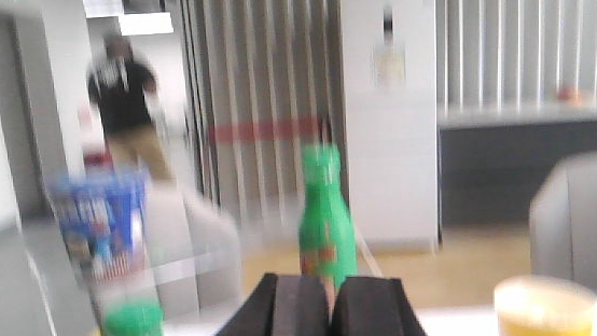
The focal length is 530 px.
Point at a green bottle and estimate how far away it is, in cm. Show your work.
Pixel: (325, 231)
Opposite edges: (300, 226), (351, 221)
Size in the image = √((351 − 300)² + (226 − 221)²) = 51 px
Actual size ≈ 5.9 cm
Distance = focal length × actual size ÷ size in the image = 530 × 5.9 ÷ 51 = 61.3 cm
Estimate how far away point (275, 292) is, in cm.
10.6
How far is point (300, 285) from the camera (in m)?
0.109
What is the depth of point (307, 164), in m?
0.634
